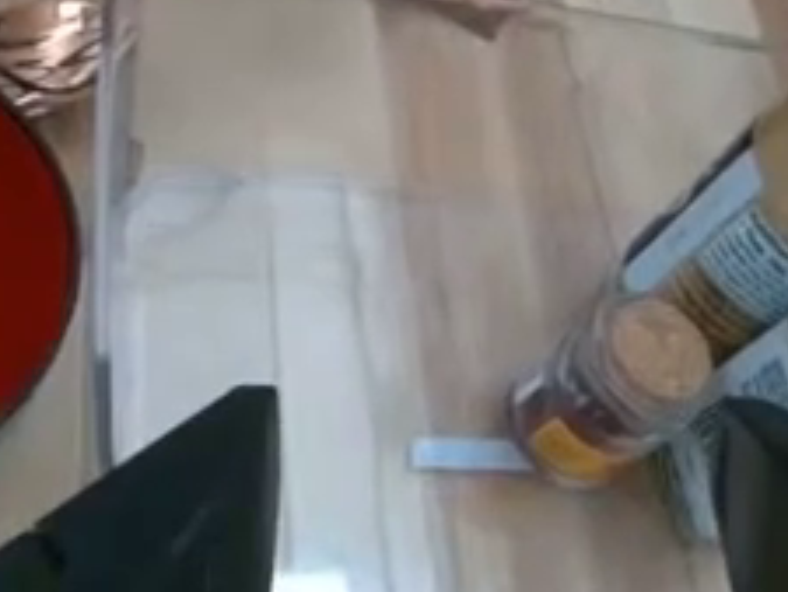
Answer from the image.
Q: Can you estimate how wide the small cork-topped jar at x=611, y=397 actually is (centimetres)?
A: 3.9cm
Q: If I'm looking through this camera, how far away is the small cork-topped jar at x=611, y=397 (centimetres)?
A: 30.1cm
